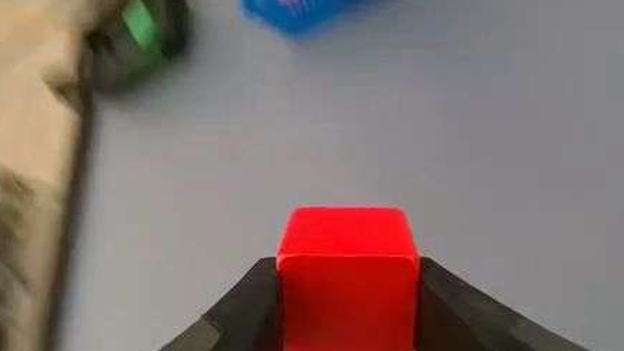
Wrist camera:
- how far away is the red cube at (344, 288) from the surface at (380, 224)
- 1.9 cm
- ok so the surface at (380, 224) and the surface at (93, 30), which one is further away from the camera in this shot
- The surface at (93, 30)
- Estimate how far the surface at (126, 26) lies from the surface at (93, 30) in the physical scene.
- 4.3 cm
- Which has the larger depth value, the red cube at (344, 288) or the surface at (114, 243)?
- The surface at (114, 243)
